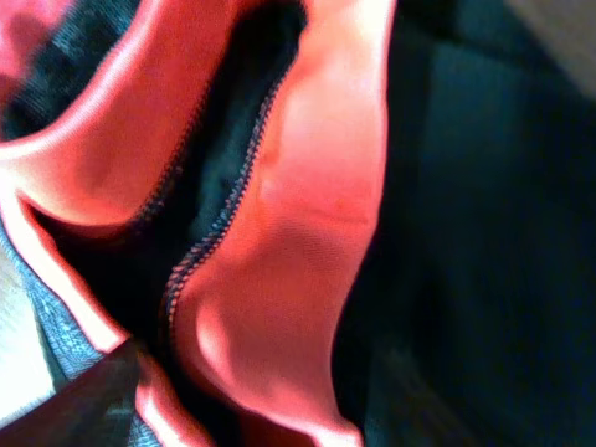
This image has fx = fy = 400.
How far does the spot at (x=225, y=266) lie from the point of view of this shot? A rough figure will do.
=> roughly 10 cm
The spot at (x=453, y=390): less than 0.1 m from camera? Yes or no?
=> no
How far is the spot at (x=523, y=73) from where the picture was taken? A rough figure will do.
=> roughly 14 cm
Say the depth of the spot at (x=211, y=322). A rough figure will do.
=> roughly 10 cm
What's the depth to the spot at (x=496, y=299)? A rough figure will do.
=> roughly 15 cm
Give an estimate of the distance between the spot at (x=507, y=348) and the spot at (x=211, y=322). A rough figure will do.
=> roughly 11 cm
